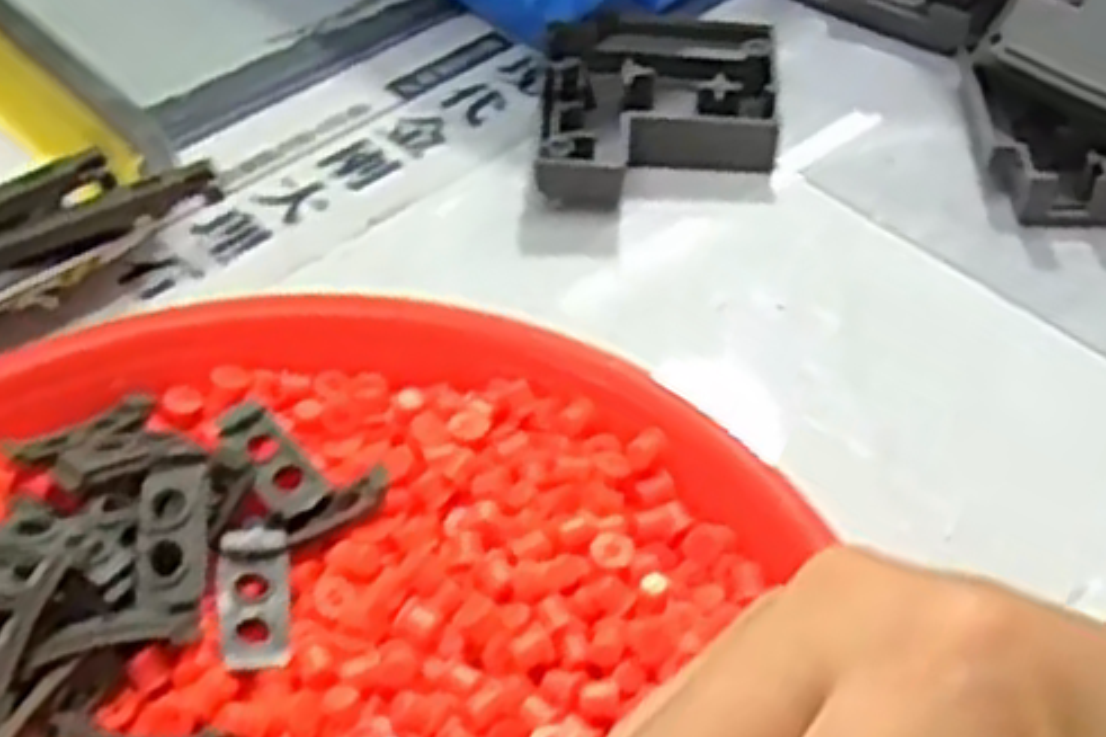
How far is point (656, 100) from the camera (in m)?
0.468
